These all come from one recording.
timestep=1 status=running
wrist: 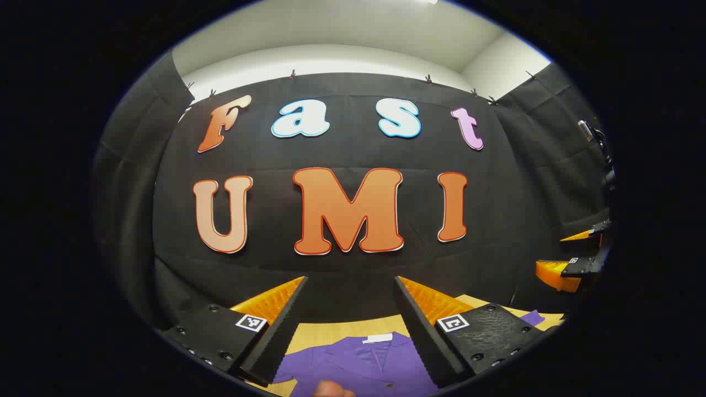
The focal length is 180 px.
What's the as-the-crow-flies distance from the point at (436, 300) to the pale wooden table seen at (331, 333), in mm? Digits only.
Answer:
660
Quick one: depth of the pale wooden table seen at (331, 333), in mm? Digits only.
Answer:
497
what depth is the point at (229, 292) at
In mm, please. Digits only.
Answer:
525
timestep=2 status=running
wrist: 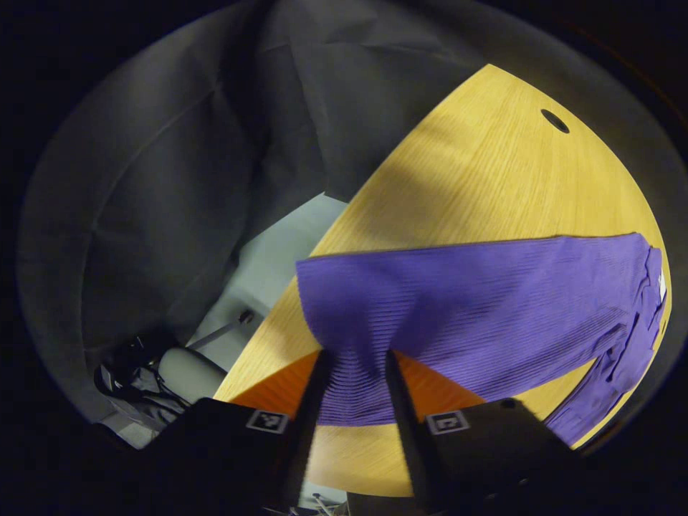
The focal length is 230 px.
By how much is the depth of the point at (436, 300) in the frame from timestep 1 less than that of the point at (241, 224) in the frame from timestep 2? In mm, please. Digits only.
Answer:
459
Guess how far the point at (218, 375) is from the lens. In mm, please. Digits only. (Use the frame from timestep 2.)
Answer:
331
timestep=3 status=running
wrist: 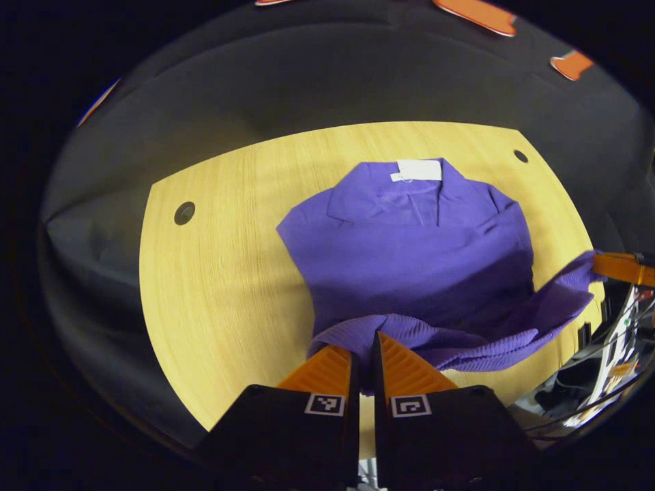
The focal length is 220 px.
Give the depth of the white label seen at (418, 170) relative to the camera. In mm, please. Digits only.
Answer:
377
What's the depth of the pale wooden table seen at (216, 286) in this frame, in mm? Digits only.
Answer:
327
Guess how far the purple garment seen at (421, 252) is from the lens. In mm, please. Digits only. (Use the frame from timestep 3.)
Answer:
315
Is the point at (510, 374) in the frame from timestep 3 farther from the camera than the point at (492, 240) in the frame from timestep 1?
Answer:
No
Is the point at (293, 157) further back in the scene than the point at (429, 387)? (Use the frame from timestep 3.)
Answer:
Yes
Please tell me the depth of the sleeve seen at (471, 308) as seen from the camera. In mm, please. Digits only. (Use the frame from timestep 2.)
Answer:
122
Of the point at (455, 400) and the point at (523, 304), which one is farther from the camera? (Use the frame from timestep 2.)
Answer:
point at (523, 304)
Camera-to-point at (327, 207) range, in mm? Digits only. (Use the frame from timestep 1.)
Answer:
560
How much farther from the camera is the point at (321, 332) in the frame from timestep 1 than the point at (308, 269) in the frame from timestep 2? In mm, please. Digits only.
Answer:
369
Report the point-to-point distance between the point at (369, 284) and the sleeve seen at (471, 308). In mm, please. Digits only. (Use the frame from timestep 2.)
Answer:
66
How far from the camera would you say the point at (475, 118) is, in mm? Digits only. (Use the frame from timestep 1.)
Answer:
693
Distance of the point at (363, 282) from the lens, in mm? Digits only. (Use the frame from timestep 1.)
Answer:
569
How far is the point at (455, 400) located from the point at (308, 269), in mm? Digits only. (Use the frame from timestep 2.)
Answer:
112
